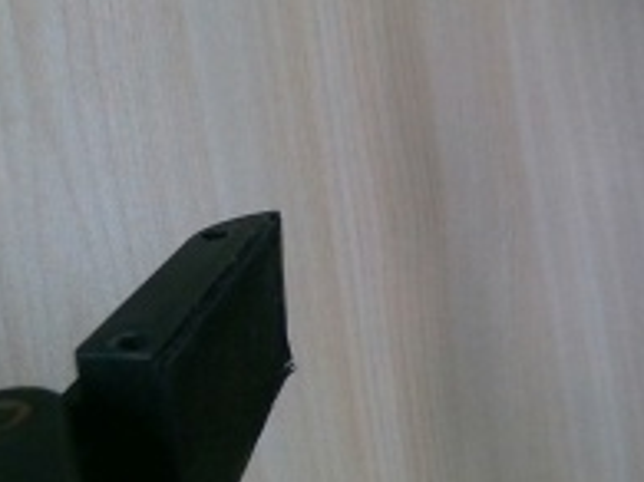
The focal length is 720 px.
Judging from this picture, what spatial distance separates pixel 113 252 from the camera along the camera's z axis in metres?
0.195

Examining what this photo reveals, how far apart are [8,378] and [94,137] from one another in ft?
0.217

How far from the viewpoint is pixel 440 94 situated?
183 mm

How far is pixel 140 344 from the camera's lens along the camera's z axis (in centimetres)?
7.2

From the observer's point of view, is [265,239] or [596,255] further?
[596,255]

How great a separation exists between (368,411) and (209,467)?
0.415ft

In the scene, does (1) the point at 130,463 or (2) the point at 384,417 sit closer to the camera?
(1) the point at 130,463

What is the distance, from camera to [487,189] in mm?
187

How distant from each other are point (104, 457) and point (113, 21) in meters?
0.136

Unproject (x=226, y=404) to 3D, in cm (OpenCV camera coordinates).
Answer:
(-1.0, 1.8, 8.3)

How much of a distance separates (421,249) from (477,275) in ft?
0.056

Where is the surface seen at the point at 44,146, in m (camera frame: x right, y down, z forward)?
(-0.066, -0.023, 0.190)

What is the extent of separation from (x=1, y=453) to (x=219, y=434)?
2.2 cm

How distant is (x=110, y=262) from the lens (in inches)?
7.69

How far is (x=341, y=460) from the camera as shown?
0.204 metres

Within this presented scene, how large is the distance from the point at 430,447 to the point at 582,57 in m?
0.115

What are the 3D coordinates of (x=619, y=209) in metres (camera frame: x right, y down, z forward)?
(0.082, -0.008, 0.187)

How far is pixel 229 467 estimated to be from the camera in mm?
84

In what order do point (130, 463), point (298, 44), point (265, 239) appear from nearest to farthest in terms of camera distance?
point (130, 463)
point (265, 239)
point (298, 44)

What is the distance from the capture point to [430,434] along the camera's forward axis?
0.201 m

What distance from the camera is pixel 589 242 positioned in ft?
0.621

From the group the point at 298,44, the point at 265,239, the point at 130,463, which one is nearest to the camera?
the point at 130,463

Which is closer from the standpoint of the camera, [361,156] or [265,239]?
[265,239]
